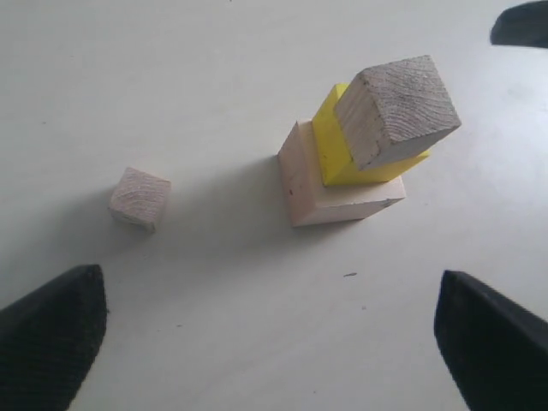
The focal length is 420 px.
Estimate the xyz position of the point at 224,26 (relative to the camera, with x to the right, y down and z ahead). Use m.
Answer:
(-0.052, -0.174, 0.460)

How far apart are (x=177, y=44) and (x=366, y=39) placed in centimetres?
21.7

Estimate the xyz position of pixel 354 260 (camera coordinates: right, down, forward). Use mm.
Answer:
(80, 72, 410)

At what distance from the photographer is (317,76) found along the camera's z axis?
466 mm

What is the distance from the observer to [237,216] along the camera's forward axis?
0.400 meters

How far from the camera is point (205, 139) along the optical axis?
416 millimetres

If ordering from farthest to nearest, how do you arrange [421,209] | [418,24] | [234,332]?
[418,24], [421,209], [234,332]

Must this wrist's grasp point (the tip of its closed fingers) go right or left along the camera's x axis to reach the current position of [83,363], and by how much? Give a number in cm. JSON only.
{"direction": "left", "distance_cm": 4.9}

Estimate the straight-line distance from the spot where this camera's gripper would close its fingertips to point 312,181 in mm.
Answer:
226

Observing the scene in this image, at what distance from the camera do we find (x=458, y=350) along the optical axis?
10.9 cm

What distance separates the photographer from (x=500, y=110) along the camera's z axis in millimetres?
504

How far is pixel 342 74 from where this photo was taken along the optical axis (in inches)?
18.63

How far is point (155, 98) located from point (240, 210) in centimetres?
14.0

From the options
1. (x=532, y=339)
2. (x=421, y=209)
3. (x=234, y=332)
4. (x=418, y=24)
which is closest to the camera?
(x=532, y=339)

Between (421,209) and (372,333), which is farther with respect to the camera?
(421,209)

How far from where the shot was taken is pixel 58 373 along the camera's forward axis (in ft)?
0.316

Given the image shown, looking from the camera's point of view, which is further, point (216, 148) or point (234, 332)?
point (216, 148)

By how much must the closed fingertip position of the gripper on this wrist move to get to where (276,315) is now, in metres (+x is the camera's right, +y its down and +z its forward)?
(0.003, 0.084, 0.260)

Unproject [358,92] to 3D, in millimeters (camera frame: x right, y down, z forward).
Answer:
(53, -57, 259)

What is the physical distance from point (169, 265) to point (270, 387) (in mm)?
135

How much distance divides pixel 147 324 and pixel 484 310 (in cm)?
31.3

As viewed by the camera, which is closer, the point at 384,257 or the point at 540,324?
the point at 540,324

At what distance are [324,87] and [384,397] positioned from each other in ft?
1.021

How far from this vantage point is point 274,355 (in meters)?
0.370

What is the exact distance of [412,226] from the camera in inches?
17.14

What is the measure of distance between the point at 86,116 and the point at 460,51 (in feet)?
1.419

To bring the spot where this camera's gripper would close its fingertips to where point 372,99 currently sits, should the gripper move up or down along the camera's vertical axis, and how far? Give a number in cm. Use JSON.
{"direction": "up", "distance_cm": 8.3}
